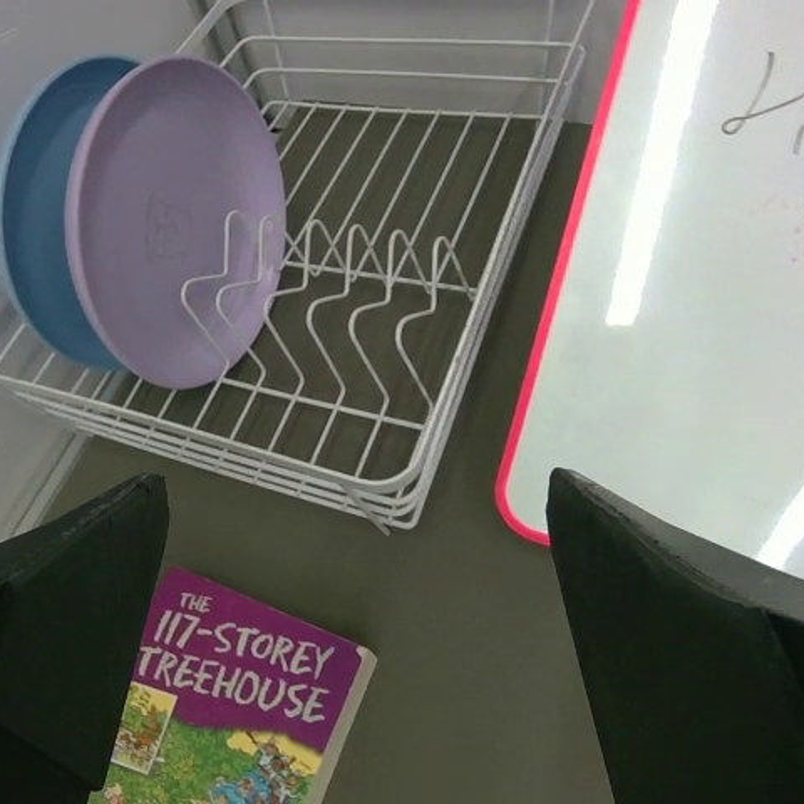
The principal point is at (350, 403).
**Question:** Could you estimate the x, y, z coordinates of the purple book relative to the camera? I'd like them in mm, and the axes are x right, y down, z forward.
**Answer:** -53, 150, 335

